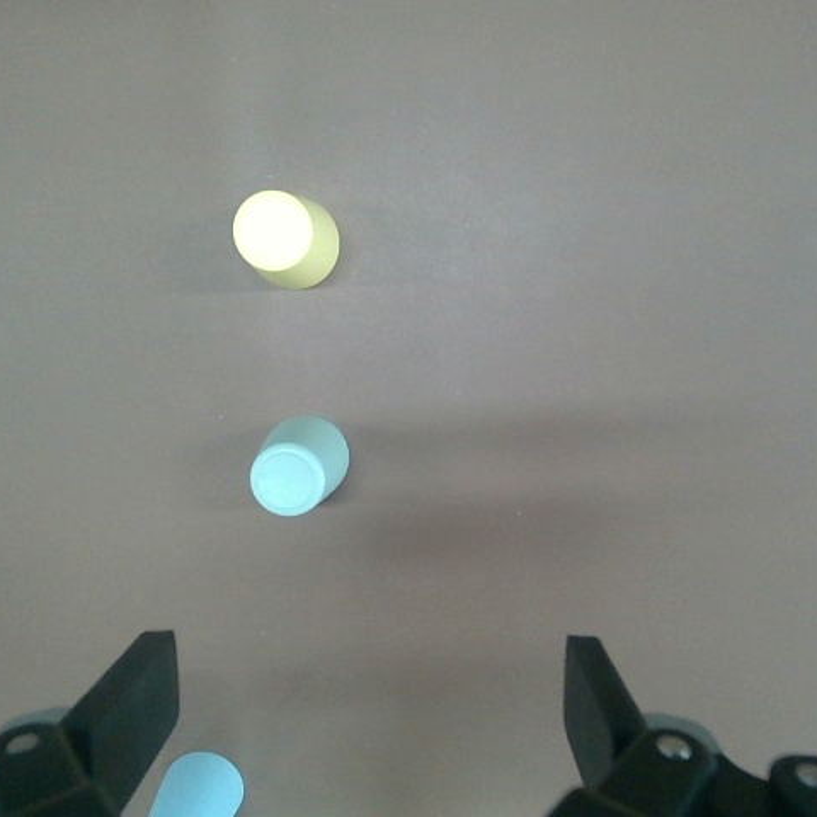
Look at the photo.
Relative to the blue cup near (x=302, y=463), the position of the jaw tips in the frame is lower.
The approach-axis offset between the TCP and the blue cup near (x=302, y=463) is 12.9 inches.
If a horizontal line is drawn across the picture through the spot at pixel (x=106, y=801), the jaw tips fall above it.
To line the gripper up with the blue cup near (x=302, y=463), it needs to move 2.9 inches left.
